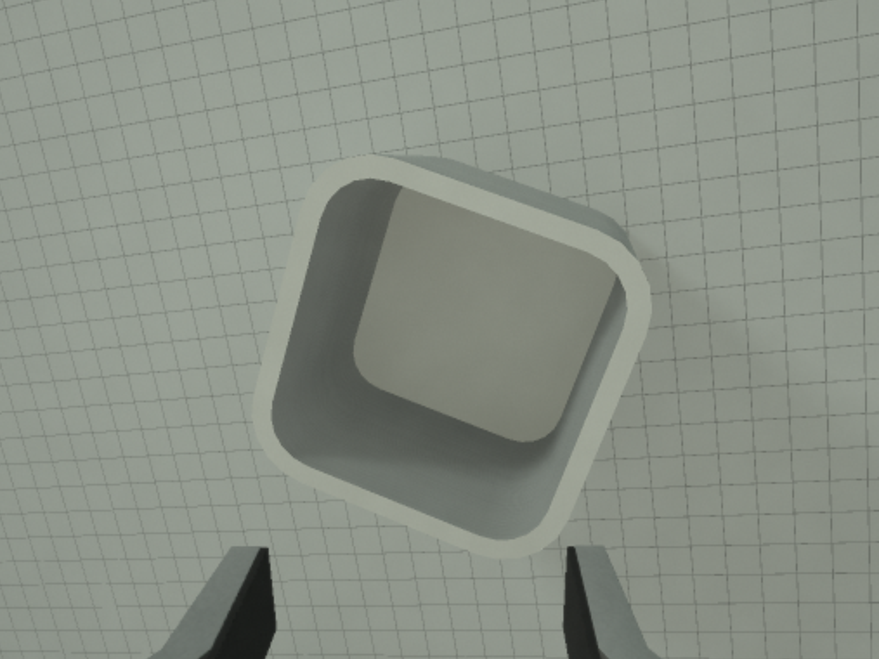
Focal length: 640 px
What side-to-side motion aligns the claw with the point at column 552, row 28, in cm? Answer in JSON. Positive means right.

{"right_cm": 4.4}

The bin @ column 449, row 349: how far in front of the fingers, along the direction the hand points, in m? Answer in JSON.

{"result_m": 0.188}

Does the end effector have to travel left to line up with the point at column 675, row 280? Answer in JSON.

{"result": false}

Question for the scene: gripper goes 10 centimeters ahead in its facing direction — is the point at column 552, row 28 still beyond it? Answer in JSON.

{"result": true}

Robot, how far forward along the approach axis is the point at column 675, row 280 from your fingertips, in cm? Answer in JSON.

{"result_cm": 17.5}

